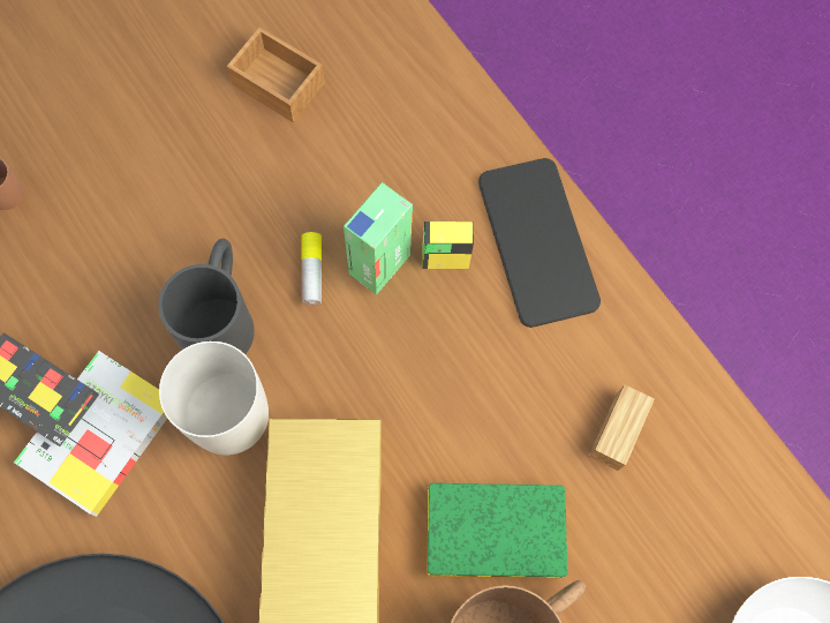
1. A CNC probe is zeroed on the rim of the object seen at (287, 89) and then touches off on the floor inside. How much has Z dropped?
2.9 cm
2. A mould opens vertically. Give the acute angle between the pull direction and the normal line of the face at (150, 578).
26°
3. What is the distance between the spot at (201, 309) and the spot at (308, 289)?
9.9 cm
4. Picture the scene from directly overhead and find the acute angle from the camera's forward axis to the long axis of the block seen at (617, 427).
23°
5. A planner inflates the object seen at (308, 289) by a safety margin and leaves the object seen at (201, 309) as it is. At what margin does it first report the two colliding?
4.6 cm
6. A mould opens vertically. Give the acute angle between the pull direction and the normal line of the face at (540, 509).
0°
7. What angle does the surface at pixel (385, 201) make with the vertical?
90°
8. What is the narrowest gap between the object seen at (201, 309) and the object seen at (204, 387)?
0.5 cm
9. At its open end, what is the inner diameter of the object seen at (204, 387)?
7.4 cm
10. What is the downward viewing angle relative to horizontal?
72°
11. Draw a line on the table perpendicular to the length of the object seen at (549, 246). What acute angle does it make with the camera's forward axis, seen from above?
75°
